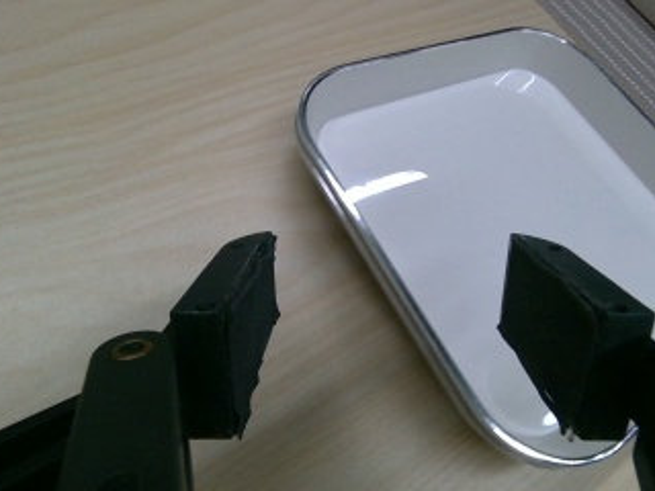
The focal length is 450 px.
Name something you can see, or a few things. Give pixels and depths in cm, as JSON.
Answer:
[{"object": "tray", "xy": [535, 205], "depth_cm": 18.0}]

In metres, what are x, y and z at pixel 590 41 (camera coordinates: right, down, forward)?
(0.160, -0.124, 0.258)

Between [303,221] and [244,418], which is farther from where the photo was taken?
[303,221]

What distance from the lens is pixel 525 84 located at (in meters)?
0.21

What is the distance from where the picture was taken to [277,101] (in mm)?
187

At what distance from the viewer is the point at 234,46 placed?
19.7cm

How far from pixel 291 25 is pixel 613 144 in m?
0.16

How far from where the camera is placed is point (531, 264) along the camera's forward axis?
0.09 meters

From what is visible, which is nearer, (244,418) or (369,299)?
(244,418)

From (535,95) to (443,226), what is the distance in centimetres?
10.1

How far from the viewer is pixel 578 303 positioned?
7.1 cm

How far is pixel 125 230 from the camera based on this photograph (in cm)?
14.8

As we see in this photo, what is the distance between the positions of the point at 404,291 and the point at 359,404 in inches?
1.49

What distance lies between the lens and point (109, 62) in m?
0.18

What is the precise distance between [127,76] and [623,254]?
0.21 meters

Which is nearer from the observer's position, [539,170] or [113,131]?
[113,131]

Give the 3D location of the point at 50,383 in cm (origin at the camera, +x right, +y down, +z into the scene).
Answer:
(-7.4, 3.7, 12.3)

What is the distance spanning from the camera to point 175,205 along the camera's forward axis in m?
0.15
